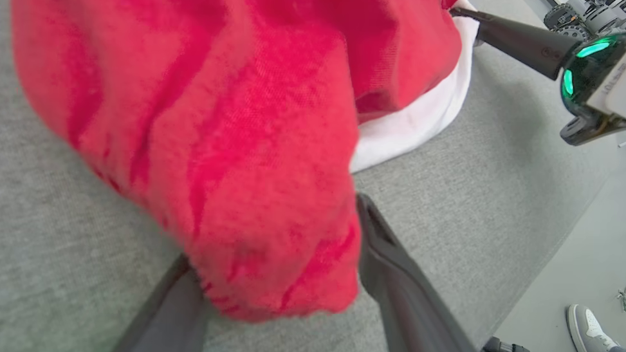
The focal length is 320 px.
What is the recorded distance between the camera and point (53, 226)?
65mm

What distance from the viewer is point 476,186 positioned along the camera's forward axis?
17.2 centimetres

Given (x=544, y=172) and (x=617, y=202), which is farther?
(x=617, y=202)

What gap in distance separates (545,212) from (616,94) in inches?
3.51

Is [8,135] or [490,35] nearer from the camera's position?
[8,135]

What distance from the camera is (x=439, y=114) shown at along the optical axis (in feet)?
0.505

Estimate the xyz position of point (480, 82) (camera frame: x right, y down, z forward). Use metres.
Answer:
(0.111, -0.062, 0.219)

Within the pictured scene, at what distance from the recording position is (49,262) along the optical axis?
0.063m

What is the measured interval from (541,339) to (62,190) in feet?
2.943

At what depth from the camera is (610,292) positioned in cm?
96.4

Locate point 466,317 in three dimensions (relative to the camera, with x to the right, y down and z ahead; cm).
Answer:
(6.6, 6.1, 13.8)

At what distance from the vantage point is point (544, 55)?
0.193m

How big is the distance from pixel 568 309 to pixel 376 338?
0.950 m

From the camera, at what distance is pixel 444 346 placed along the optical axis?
62 mm

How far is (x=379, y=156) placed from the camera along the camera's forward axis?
0.129 meters

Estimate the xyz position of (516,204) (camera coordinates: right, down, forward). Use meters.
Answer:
(0.120, 0.017, 0.193)

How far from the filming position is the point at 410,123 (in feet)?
0.460

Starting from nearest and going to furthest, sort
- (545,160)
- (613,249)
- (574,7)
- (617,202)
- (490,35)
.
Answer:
1. (490,35)
2. (545,160)
3. (613,249)
4. (617,202)
5. (574,7)

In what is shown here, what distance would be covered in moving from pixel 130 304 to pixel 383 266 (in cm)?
6.1

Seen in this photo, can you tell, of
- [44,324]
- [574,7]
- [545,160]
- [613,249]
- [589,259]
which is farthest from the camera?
[574,7]

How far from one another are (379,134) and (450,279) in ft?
0.229

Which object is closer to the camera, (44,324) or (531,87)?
(44,324)

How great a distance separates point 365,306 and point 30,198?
101mm
